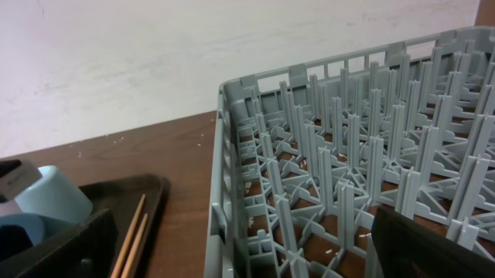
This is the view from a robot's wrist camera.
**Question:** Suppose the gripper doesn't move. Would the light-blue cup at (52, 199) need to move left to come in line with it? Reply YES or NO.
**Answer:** NO.

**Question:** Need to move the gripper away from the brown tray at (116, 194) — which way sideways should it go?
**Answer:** Right.

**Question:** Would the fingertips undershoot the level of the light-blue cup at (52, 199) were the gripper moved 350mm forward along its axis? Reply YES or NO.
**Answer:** NO.

